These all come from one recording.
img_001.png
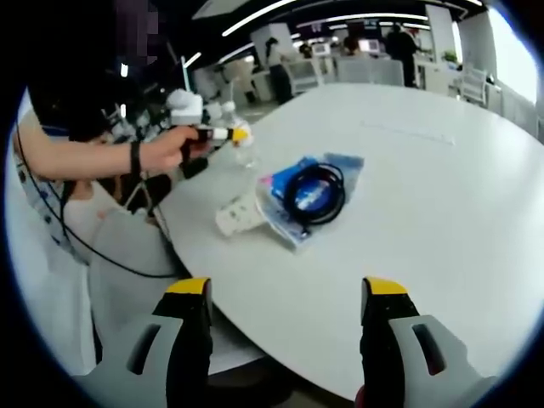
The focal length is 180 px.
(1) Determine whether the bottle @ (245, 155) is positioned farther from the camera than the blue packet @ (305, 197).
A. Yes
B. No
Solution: A
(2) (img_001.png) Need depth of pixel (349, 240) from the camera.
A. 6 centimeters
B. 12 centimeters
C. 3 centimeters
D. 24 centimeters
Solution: D
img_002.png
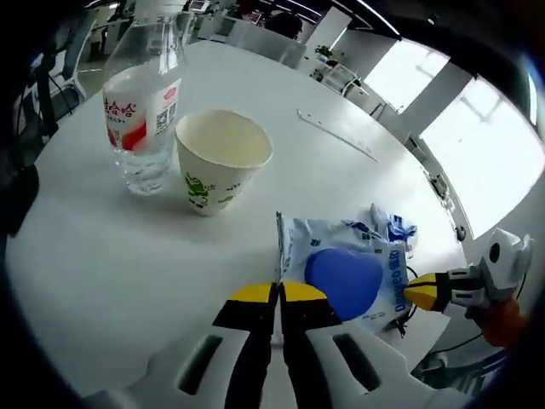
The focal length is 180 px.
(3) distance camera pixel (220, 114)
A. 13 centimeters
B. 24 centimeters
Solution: A
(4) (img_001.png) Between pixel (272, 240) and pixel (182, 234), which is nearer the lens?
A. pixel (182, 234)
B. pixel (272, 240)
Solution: B
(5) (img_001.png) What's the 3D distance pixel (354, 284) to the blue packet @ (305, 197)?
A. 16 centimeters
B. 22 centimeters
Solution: A
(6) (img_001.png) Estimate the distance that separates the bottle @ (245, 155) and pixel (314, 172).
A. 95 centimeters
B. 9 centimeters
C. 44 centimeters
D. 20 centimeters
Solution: D
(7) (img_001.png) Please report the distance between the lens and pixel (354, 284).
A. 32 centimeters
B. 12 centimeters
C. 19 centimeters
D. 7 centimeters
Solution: C
